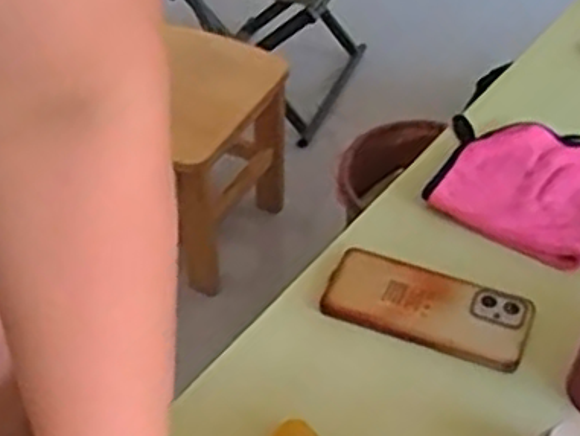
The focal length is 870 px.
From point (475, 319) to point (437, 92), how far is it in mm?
1065

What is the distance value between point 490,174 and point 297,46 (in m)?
1.074

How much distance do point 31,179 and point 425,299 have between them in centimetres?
41.6

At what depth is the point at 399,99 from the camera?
176.9 cm

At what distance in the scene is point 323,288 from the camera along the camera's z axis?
0.731 m

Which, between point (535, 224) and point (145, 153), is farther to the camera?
point (535, 224)

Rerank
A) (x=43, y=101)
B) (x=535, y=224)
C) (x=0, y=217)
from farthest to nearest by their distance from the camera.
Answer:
(x=535, y=224) → (x=0, y=217) → (x=43, y=101)

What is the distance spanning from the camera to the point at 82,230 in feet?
1.168

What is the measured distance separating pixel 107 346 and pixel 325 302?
0.360 metres

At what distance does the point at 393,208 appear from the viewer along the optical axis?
813 millimetres

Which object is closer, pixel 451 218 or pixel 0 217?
pixel 0 217

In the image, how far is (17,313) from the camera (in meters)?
0.374

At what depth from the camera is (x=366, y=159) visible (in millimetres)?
1229

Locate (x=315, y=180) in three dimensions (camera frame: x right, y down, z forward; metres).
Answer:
(0.053, -0.073, 1.803)

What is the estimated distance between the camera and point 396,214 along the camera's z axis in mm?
810

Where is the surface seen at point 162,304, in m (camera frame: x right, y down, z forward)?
(-0.056, 0.038, 0.380)

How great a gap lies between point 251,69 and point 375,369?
0.756 m

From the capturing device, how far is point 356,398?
66.4 cm

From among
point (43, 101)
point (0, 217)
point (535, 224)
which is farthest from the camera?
point (535, 224)

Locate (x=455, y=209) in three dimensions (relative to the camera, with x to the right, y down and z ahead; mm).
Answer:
(150, -7, 788)

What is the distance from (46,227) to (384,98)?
59.77 inches

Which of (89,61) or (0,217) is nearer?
(89,61)

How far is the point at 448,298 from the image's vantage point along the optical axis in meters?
0.707
